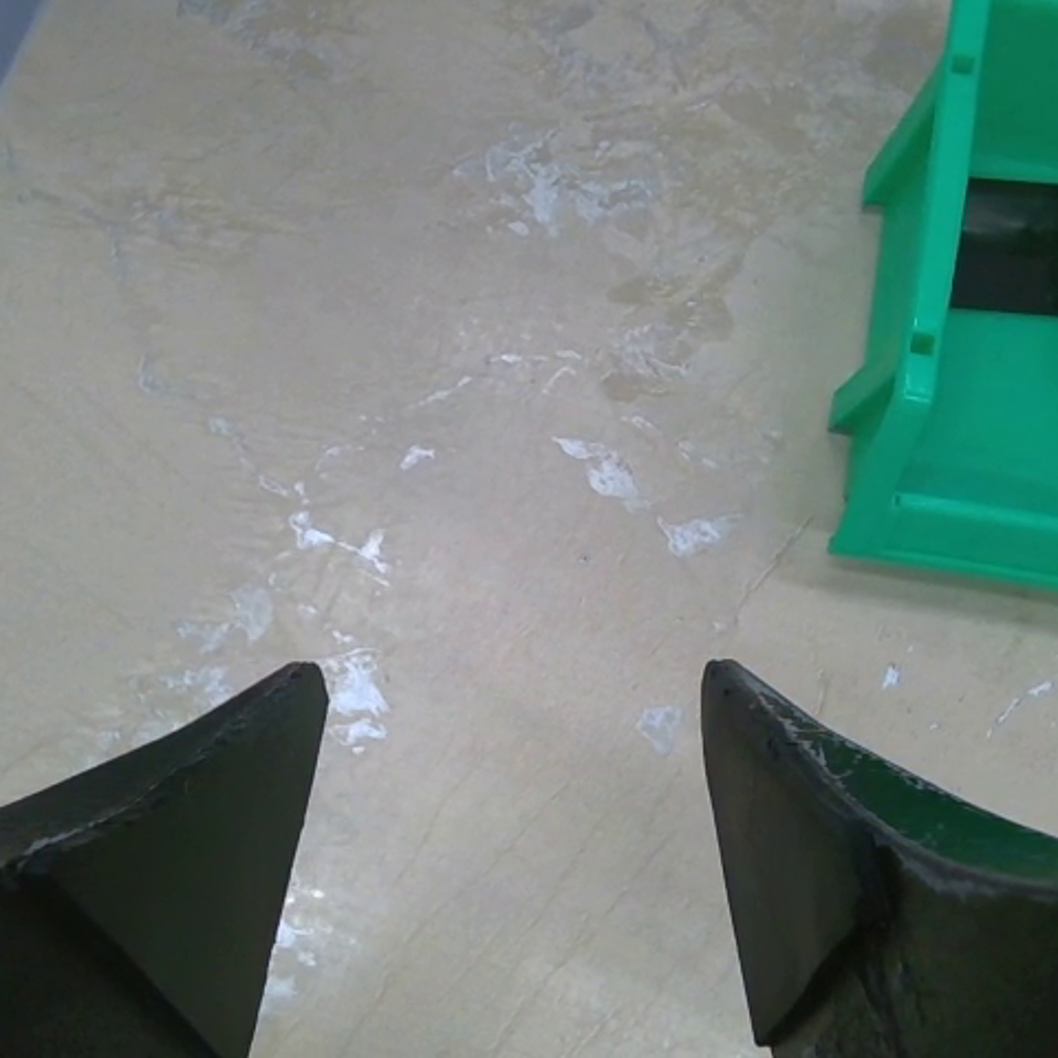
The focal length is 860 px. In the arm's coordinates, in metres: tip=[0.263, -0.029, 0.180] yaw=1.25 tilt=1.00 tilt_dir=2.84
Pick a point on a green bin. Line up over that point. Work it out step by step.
Green bin: pixel (1043, 408)
Going straight down, the gripper lands at: (542, 682)
Gap right in the picture ≈ 0.188 m
Gap up in the picture ≈ 0.099 m
Picture right, in the arm's axes = (cos(yaw), sin(yaw)) = (cos(1.25), sin(1.25)) = (0.315, 0.949)
Picture up, in the arm's axes = (-sin(yaw), cos(yaw)) = (-0.949, 0.315)
Move = gap right × picture right + gap up × picture up = 0.188 × (0.315, 0.949) + 0.099 × (-0.949, 0.315) = (-0.035, 0.210) m
Target = tip + move = (0.263, -0.029) + (-0.035, 0.210) = (0.228, 0.181) m
Distance to move = √((-0.035)² + 0.210²) = 0.213 m
Lined up before moving (within 0.02 m)? 0.213 ≥ 0.02, so no
